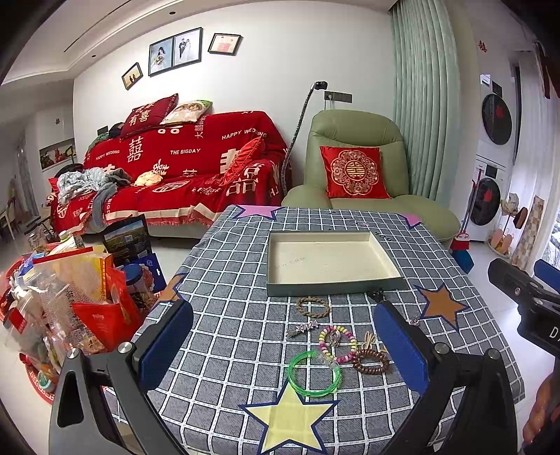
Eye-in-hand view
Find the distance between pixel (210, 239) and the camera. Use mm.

About 579 millimeters.

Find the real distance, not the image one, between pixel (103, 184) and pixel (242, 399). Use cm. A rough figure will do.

About 201 centimeters.

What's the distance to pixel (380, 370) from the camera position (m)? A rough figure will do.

About 0.26 meters.

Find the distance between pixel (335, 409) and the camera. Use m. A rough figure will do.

About 0.22 meters.

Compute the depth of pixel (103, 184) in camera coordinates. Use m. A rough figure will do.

About 1.36 meters.

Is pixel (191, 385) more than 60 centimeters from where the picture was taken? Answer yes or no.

No.

